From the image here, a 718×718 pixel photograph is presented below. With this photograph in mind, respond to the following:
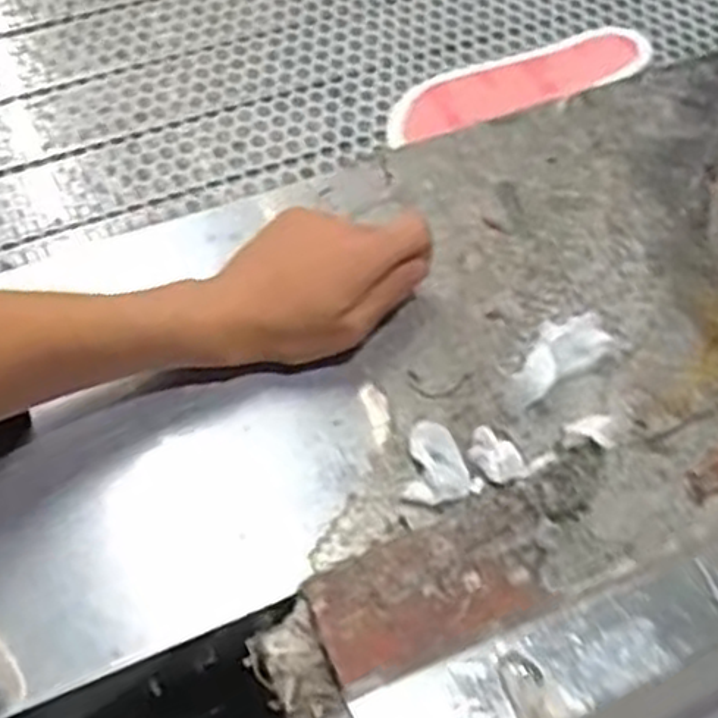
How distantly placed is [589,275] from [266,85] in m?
0.292

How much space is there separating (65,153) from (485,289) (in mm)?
323

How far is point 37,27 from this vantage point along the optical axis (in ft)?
2.543

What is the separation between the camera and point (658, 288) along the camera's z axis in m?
0.620

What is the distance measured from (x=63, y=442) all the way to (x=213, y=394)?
85 millimetres

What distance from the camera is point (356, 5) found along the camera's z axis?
793 mm

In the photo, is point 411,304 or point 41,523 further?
point 411,304

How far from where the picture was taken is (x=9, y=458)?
1.811ft

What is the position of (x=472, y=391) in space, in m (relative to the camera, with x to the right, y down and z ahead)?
(0.065, 0.018, 0.580)

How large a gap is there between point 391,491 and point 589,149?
0.946ft

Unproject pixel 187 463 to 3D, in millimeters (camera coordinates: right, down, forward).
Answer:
(-93, 56, 554)

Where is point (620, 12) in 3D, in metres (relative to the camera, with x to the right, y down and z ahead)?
(0.216, -0.286, 0.811)

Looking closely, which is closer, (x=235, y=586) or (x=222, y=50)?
(x=235, y=586)

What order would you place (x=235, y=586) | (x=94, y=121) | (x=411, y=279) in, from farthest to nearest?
(x=94, y=121) > (x=411, y=279) > (x=235, y=586)

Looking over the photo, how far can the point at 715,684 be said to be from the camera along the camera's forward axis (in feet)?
0.537

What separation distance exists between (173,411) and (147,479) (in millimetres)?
42

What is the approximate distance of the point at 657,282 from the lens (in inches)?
24.52

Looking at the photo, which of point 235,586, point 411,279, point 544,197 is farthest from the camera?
point 544,197

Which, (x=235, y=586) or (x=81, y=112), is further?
(x=81, y=112)

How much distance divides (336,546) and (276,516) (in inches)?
1.41

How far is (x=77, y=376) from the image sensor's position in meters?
0.514

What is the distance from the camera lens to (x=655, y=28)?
80.0 centimetres

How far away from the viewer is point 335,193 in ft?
2.121
